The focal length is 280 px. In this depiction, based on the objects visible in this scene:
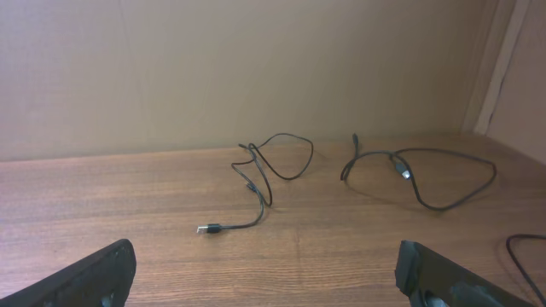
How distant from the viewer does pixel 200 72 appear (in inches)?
22.29

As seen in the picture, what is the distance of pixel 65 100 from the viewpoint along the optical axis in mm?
576

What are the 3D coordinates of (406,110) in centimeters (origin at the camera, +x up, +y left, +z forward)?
(9.6, -31.0, 62.8)

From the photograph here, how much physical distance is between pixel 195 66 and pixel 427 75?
1.621 feet

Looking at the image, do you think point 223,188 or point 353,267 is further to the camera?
point 223,188

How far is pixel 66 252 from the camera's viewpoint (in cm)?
35.4

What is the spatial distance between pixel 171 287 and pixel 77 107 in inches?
18.97

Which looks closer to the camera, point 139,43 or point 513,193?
point 513,193

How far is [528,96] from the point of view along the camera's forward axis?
1.739ft

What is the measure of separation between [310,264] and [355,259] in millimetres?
54

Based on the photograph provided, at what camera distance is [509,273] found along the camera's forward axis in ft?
0.968

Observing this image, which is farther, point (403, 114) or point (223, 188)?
point (403, 114)

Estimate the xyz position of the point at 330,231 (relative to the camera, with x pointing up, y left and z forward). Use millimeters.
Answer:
(-105, -80, 369)

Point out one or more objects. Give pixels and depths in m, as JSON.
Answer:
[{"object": "plain wall", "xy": [213, 69], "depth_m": 0.565}, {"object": "plug", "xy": [210, 229], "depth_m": 0.378}]

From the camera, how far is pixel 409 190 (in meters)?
0.445

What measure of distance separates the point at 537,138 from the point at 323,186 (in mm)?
423

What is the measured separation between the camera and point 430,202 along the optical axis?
41.4 centimetres

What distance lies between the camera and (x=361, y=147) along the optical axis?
1.953 ft
